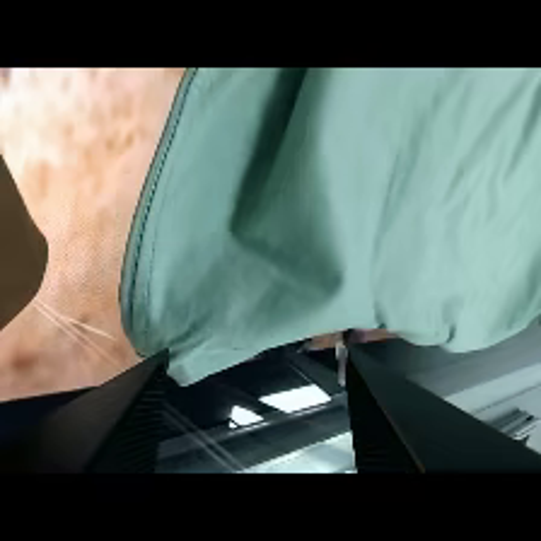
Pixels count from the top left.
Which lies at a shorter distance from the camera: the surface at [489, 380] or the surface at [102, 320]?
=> Looks like the surface at [102, 320].
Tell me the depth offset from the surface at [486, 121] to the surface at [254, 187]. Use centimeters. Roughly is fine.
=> I'd say -10 cm.
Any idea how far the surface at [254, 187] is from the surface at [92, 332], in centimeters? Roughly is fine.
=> Just about 11 cm.
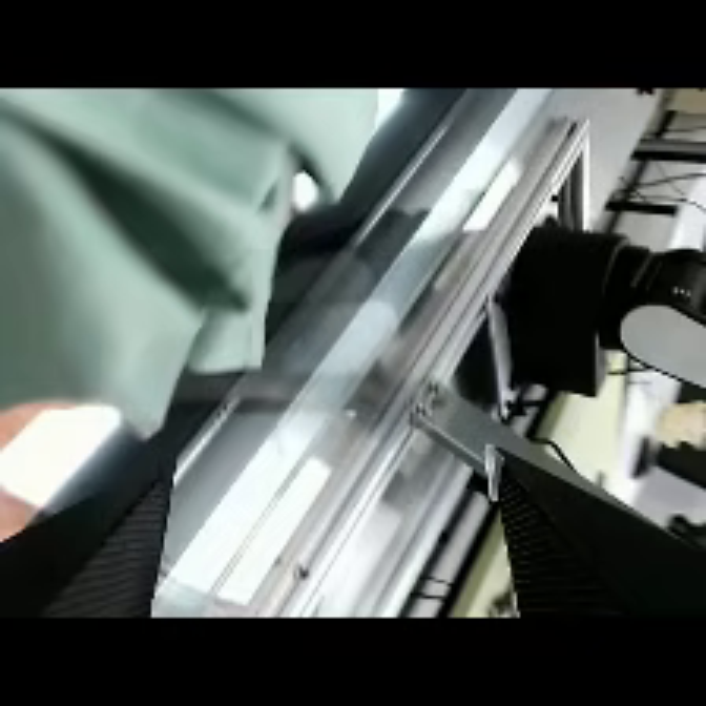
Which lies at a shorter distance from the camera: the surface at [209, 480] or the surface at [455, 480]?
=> Looks like the surface at [209, 480].
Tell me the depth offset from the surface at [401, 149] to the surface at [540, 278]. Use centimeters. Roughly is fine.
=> I'd say 9 cm.
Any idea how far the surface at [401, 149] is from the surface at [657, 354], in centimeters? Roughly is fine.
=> Just about 24 cm.
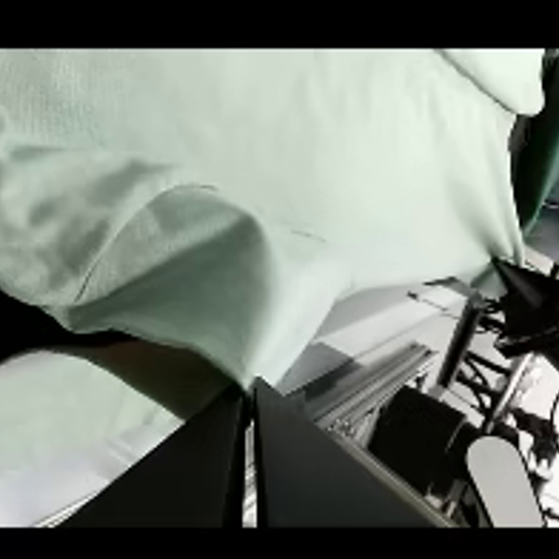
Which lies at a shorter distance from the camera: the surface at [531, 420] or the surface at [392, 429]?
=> Looks like the surface at [392, 429].
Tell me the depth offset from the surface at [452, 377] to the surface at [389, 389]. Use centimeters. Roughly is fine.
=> I'd say -47 cm.
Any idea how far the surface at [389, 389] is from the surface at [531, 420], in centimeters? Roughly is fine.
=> Just about 240 cm.
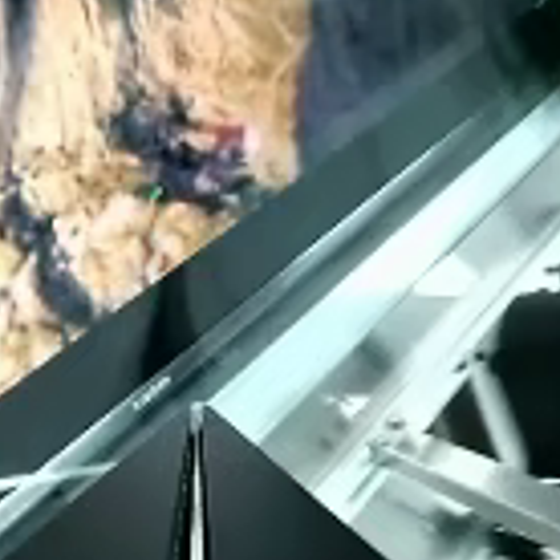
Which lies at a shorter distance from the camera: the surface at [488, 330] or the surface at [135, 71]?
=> Looks like the surface at [135, 71].
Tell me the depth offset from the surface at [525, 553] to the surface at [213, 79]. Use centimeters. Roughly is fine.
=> I'd say -12 cm.
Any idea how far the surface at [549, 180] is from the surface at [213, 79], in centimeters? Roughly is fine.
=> Just about 39 cm.
